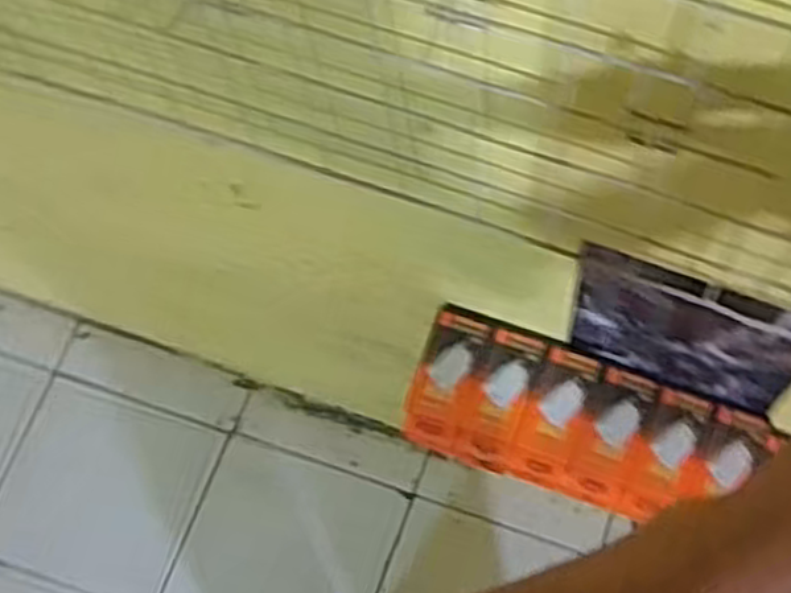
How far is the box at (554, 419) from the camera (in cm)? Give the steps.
Opposite edges: (571, 349), (534, 484)
Actual span ≈ 13.3 cm
Apparent span = √((571 - 534)² + (484 - 349)²) = 140 px
Focal length ≈ 1020 px
Distance = focal length · actual span / apparent span = 1020 · 13.3 / 140 = 96.9 cm
